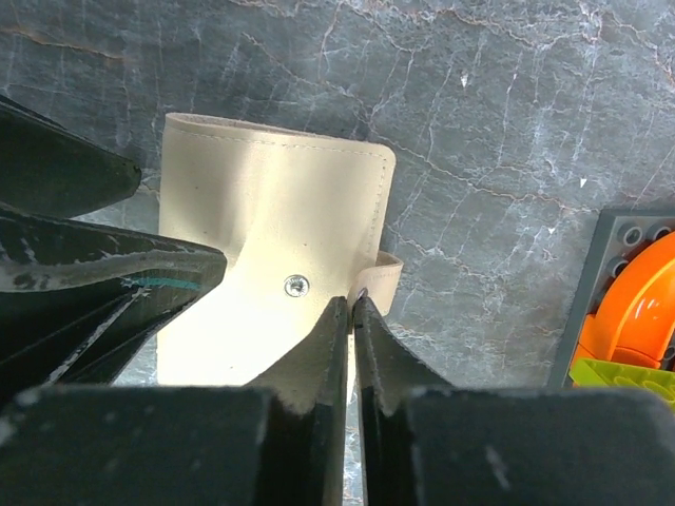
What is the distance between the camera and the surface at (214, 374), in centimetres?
Roughly 17.6 cm.
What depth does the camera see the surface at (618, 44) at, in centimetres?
Roughly 17.0 cm.
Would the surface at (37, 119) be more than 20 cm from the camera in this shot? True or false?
False.
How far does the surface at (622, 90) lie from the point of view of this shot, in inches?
Roughly 7.0 in.
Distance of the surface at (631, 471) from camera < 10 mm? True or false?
False.
